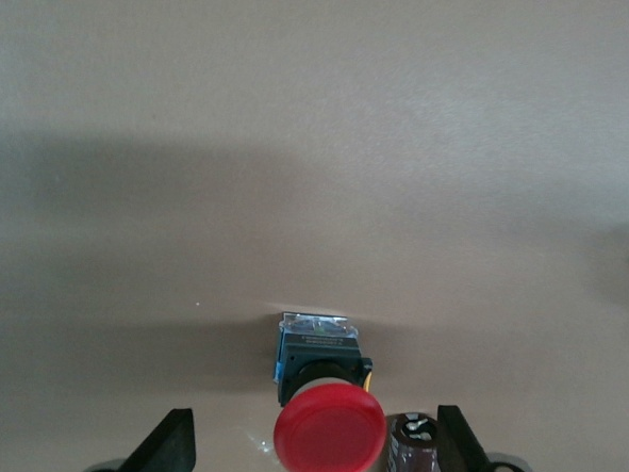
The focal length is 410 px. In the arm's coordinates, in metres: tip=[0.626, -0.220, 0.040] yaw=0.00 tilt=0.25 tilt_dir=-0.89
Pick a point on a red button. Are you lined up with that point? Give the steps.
Red button: pixel (329, 430)
Going straight down, the gripper lands at: (317, 416)
Gap right in the picture ≈ 0.001 m
Gap up in the picture ≈ 0.013 m, after correcting for the viewing angle (in raw pixels, the point is below the landing spot)
Picture right, in the arm's axes = (cos(yaw), sin(yaw)) = (cos(0.00), sin(0.00)) = (1.000, 0.000)
Picture up, in the arm's axes = (-sin(yaw), cos(yaw)) = (0.000, 1.000)
Move = gap right × picture right + gap up × picture up = 0.001 × (1.000, 0.000) + 0.013 × (0.000, 1.000) = (0.001, 0.013) m
Target = tip + move = (0.626, -0.220) + (0.001, 0.013) = (0.627, -0.207) m
Length of the move = √(0.001² + 0.013²) = 0.013 m
Lined up (within 0.02 m)? 0.013 < 0.02, so yes
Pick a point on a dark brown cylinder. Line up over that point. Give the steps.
Dark brown cylinder: pixel (410, 466)
Going straight down, the gripper lands at: (317, 416)
Gap right in the picture ≈ 0.048 m
Gap up in the picture ≈ -0.059 m
Picture right, in the arm's axes = (cos(yaw), sin(yaw)) = (cos(0.00), sin(0.00)) = (1.000, 0.000)
Picture up, in the arm's axes = (-sin(yaw), cos(yaw)) = (0.000, 1.000)
Move = gap right × picture right + gap up × picture up = 0.048 × (1.000, 0.000) + (-0.059) × (0.000, 1.000) = (0.048, -0.059) m
Target = tip + move = (0.626, -0.220) + (0.048, -0.059) = (0.674, -0.279) m
Length of the move = √(0.048² + (-0.059)²) = 0.076 m
Lined up to begin with (within 0.02 m)? 0.076 ≥ 0.02, so no
